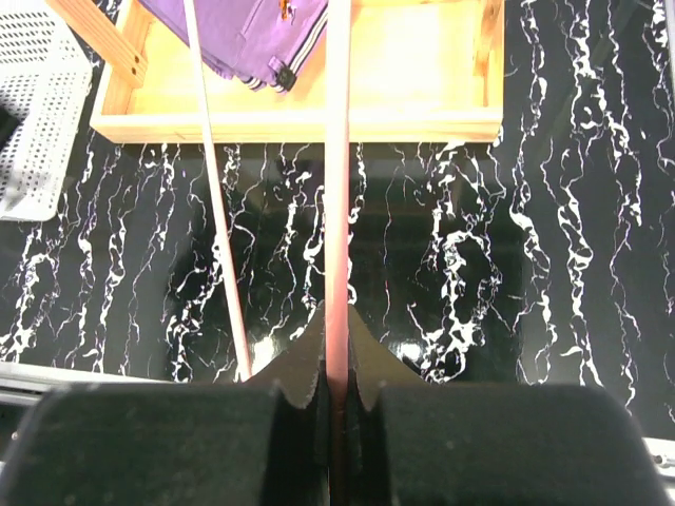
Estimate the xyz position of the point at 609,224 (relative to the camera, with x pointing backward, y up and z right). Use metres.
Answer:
(-0.480, 0.039, 0.314)

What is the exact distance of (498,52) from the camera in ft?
1.638

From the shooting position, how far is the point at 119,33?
59.4 cm

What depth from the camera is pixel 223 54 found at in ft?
1.413

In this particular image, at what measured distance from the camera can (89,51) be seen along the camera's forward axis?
691 mm

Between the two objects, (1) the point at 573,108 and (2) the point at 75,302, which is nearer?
(1) the point at 573,108

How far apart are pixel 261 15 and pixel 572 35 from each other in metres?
0.412

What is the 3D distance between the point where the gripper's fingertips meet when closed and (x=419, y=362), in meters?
0.360

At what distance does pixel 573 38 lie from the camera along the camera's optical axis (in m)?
0.546

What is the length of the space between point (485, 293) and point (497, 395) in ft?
1.577

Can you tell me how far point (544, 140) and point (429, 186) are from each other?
0.508ft

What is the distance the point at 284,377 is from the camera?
0.265 feet

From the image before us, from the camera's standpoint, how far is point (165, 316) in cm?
55.3

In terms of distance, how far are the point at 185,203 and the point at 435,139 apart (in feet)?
1.180

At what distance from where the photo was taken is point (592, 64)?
20.98 inches

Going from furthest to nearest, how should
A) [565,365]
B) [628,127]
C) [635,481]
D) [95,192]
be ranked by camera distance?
[95,192] > [628,127] > [565,365] > [635,481]

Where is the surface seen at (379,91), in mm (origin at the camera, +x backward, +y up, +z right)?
(-574, 232, 52)

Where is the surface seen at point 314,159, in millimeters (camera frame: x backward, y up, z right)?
(-571, 135, -37)

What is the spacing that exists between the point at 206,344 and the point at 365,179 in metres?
0.299

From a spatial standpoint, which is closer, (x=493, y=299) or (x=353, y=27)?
(x=493, y=299)

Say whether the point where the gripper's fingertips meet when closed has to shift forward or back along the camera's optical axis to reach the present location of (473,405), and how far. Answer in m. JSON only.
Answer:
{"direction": "back", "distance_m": 0.116}

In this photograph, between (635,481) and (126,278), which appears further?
(126,278)

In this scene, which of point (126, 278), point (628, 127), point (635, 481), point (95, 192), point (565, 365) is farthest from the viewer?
point (95, 192)

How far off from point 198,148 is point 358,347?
58.5 centimetres

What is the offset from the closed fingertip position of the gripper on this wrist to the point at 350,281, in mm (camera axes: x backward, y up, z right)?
(-371, -11, 13)

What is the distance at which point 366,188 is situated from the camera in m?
0.547

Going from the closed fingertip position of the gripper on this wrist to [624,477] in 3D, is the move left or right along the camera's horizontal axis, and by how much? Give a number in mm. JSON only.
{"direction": "right", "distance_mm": 22}
